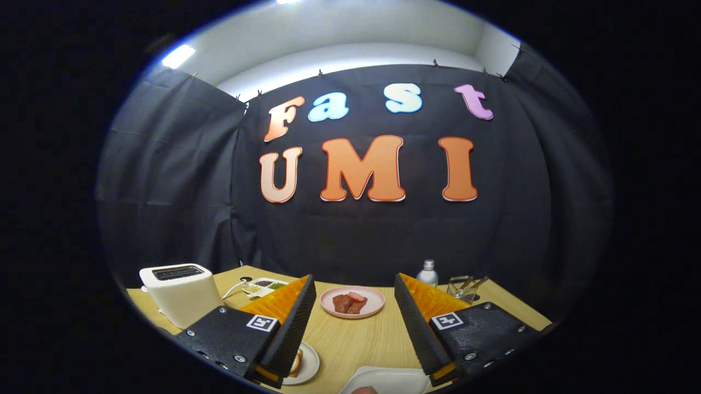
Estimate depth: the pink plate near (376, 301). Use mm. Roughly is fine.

482

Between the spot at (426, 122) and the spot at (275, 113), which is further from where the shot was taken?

spot at (275, 113)

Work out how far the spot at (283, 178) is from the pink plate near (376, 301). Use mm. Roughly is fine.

805

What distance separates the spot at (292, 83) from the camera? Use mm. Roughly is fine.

1000

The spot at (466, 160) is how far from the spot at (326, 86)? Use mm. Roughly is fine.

961

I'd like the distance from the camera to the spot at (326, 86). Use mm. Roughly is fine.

900

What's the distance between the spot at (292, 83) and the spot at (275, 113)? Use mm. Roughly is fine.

342

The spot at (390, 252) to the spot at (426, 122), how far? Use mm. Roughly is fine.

704

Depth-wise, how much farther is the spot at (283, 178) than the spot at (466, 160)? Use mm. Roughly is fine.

242

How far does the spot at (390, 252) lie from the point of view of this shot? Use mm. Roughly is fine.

721

